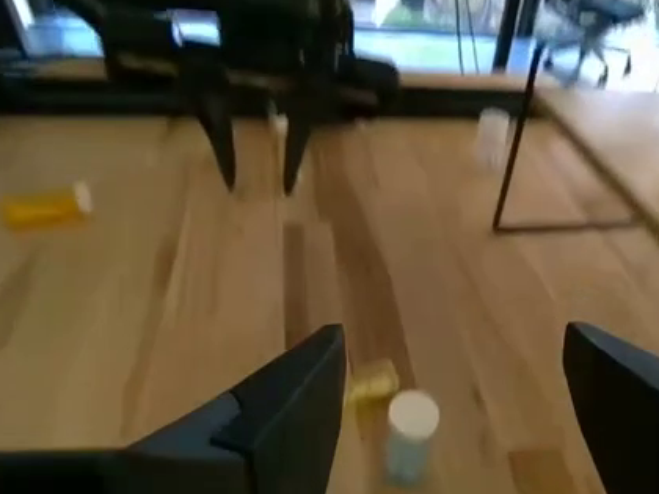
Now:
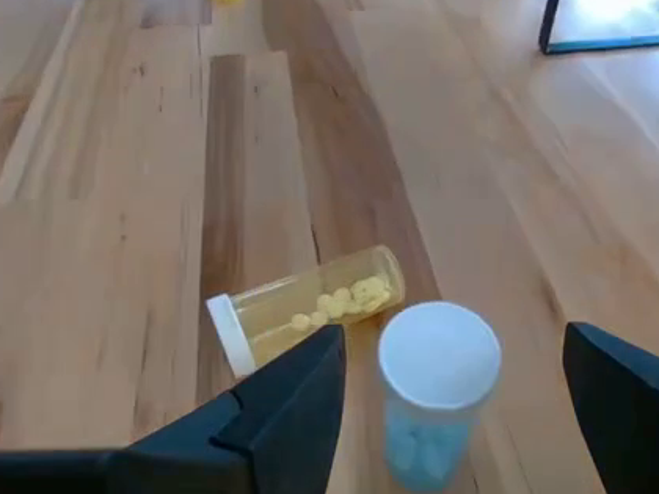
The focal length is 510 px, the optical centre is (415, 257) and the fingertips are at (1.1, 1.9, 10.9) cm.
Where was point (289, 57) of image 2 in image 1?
[332, 228]
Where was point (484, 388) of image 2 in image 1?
[431, 431]
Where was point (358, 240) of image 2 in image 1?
[373, 354]
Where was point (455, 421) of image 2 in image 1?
[419, 446]
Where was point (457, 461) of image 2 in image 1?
[420, 475]
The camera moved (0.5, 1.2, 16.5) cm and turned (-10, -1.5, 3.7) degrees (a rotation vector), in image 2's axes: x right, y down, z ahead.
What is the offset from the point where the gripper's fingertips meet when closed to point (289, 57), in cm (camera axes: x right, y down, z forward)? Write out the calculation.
In image 1: (332, 228)
Lens distortion: small
Without the rotation = (332, 228) rotated by (10, 1.5, -3.7) degrees = (339, 142)
Parallax in y = 142 - 57 = 85 px
Pixels from centre = 142 - 257 = -115 px
Depth = (focal length × move down - pixels from centre × move ahead) / parallax = (510 × 1.2 - (-115) × 16.5) / 85 = (612 - (-1897.5)) / 85 = 2509.5 / 85 = 29.5 cm
Right of the camera = (x - centre x) × depth / focal length = (289 - 415) × 29.5 / 510 = -7.3 cm
Down from the camera = (y - centre y) × depth / focal length = (57 - 257) × 29.5 / 510 = -11.6 cm
Offset = (right, down, depth) - fingertips = (-7.3, -11.6, 29.5) - (1.1, 1.9, 10.9) = (-8.4, -13.5, 18.6) cm
If I closed now, would that point be between the fingertips? no
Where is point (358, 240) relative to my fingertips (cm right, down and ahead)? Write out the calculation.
In image 1: (373, 354)
Lens distortion: small
Without the rotation = (373, 354) rotated by (10, 1.5, -3.7) degrees = (390, 266)
Parallax in x = 390 - 358 = 32 px
Pixels from centre = 390 - 415 = -25 px
Depth = (focal length × move right - pixels from centre × move ahead) / parallax = (510 × 0.5 - (-25) × 16.5) / 32 = (255 - (-412.5)) / 32 = 667.5 / 32 = 20.9 cm
Right of the camera = (x - centre x) × depth / focal length = (358 - 415) × 20.9 / 510 = -2.3 cm
Down from the camera = (y - centre y) × depth / focal length = (240 - 257) × 20.9 / 510 = -0.7 cm
Offset = (right, down, depth) - fingertips = (-2.3, -0.7, 20.9) - (1.1, 1.9, 10.9) = (-3.4, -2.6, 10.0) cm
If I closed now, would that point be between the fingertips? no
